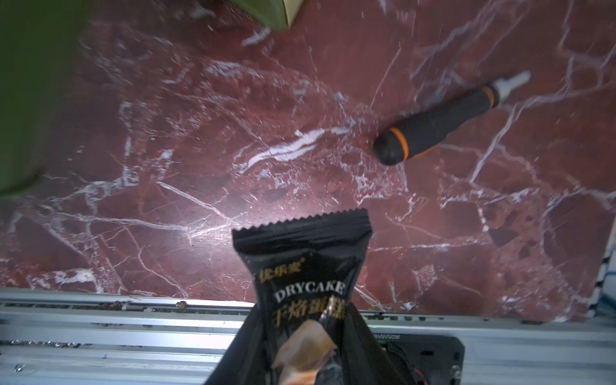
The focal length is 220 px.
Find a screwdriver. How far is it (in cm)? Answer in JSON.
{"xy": [422, 130], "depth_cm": 19.8}
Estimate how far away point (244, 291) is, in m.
0.271
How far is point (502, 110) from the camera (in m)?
0.224
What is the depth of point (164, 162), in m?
0.245
